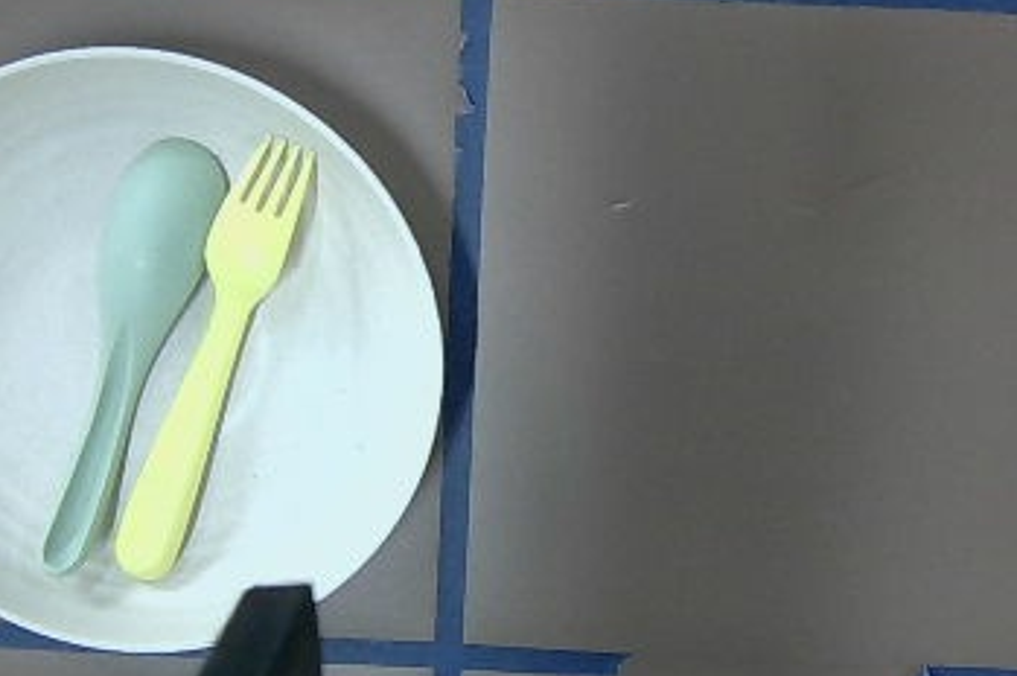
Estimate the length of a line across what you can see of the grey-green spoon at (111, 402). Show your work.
True size ≈ 15.1 cm
Edge pixels: (65, 571), (183, 142)
Apparent size = sqrt((183 - 65)^2 + (571 - 142)^2) = 445 px
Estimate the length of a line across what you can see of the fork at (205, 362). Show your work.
True size ≈ 15.5 cm
Edge pixels: (130, 572), (285, 141)
Apparent size = sqrt((285 - 130)^2 + (572 - 141)^2) = 458 px
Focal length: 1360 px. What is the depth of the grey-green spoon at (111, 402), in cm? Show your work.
Depth = focal length * true size / apparent size = 1360 * 15.1 / 445 = 46.1 cm
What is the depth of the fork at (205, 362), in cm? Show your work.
Depth = focal length * true size / apparent size = 1360 * 15.5 / 458 = 46.0 cm
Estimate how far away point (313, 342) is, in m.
0.461
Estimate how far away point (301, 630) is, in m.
0.136
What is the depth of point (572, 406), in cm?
46.7
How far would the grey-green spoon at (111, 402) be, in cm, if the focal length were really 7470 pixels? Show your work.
Depth = focal length * true size / apparent size = 7470 * 15.1 / 445 = 253.5 cm
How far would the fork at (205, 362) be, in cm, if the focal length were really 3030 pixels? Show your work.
Depth = focal length * true size / apparent size = 3030 * 15.5 / 458 = 102.5 cm
